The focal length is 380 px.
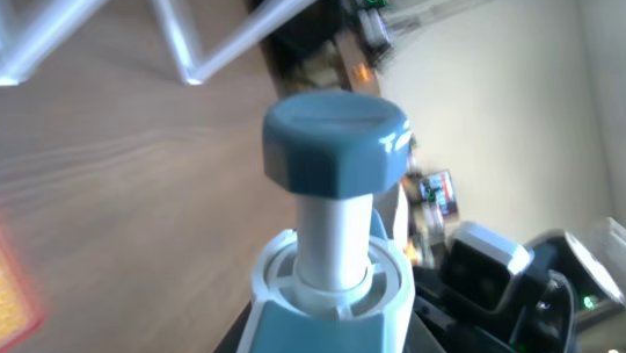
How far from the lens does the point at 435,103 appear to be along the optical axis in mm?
3225

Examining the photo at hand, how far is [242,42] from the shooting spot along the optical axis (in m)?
0.542

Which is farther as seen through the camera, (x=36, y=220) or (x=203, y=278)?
(x=203, y=278)

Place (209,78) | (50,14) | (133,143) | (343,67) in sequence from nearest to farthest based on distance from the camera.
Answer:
(50,14) < (133,143) < (209,78) < (343,67)

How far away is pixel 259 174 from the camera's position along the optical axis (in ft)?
2.407

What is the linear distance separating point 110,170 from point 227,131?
27.4cm

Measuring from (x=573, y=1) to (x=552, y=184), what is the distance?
145.1 cm

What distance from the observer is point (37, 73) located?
0.343 meters

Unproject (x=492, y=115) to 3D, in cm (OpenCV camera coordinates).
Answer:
(151.7, -51.5, 316.5)

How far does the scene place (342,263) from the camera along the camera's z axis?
6.9cm

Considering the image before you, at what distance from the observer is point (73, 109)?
1.214 ft

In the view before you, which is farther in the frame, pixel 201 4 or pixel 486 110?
pixel 486 110

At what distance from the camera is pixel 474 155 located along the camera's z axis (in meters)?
3.271

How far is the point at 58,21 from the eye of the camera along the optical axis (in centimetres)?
28.3

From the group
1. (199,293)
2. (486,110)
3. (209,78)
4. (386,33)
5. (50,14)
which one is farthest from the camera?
(486,110)

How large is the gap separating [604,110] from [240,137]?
331.0 centimetres

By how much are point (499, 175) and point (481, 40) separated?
1158mm

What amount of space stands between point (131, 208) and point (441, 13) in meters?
3.187

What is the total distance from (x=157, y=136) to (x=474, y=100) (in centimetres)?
315.8

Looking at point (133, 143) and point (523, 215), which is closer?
point (133, 143)

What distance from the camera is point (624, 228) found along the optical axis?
10.065ft

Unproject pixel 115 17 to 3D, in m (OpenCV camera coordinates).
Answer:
(-0.239, -0.191, 0.453)

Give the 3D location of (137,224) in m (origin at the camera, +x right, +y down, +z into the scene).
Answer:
(-0.195, 0.053, 0.416)
